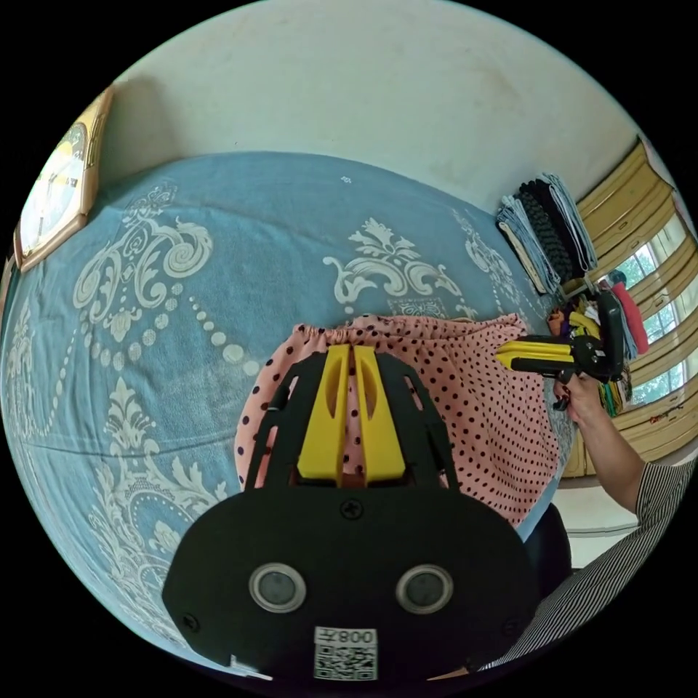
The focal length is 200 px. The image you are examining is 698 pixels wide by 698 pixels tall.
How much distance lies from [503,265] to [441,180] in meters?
0.518

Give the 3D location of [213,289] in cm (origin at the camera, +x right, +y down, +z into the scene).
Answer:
(-21.1, -10.2, 26.3)

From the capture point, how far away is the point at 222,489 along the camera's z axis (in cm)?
19.1

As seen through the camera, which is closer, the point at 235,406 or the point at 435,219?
the point at 235,406

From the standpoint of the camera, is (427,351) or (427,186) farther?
(427,186)

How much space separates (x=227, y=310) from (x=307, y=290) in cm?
12.8

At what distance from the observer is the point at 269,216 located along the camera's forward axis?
0.336 metres

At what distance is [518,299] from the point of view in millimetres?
628

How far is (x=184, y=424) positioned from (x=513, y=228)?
148.7 centimetres

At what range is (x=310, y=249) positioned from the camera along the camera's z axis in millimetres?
344

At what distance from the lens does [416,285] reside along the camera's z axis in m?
0.412

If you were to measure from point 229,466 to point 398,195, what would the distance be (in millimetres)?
797

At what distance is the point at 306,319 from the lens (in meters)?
0.300

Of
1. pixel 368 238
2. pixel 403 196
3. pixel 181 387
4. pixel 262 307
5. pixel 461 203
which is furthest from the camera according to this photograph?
pixel 461 203

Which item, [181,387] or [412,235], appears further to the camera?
[412,235]

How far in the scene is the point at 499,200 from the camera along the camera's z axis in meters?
0.851

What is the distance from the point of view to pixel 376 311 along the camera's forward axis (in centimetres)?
35.0

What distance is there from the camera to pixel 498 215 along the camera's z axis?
2.735ft

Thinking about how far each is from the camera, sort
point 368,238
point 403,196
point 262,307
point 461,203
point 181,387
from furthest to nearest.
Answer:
point 461,203
point 403,196
point 368,238
point 262,307
point 181,387

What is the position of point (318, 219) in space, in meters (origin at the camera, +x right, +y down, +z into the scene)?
(-0.068, -0.291, 0.376)

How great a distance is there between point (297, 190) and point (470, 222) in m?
0.764

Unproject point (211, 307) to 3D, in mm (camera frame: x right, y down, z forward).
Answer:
(-205, -72, 255)

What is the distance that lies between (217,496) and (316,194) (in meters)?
0.614
